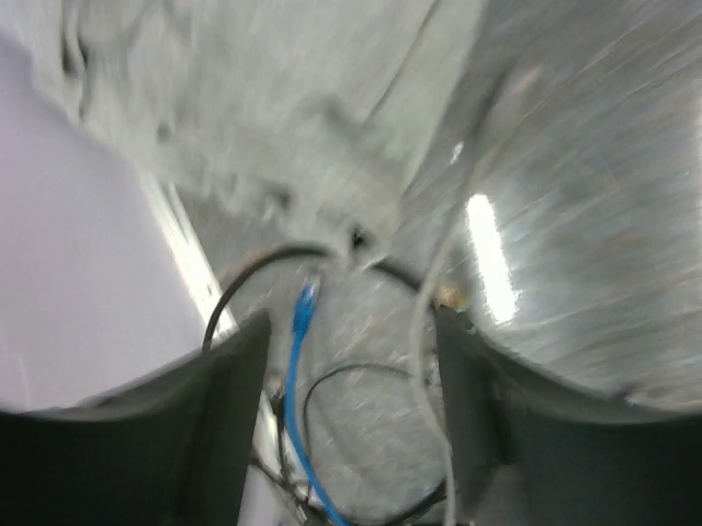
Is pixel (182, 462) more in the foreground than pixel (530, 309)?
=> yes
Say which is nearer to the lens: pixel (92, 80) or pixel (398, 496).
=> pixel (92, 80)
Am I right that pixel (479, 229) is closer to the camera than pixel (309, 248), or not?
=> yes
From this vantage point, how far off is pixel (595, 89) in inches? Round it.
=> approx. 8 inches
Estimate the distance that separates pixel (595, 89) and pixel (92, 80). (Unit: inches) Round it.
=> approx. 12 inches
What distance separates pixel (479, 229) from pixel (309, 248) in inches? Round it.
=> approx. 5 inches
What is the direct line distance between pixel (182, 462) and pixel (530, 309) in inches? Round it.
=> approx. 10 inches
